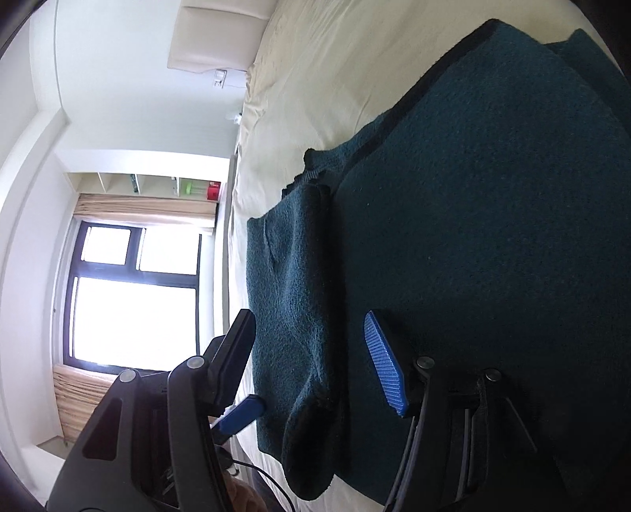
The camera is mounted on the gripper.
(1) i need the depth for pixel (147, 185)
Answer in inches. Leave out the unit.
Solution: 81.7
(2) Camera-wise, pixel (235, 138) or pixel (323, 292), which is closer?
Solution: pixel (323, 292)
(3) Distance of pixel (348, 185) from the lens, in inches? Leave out the unit.
Solution: 6.3
(4) At what distance from the camera does pixel (188, 366) appear, in inches? Leave out the unit.
Solution: 2.8
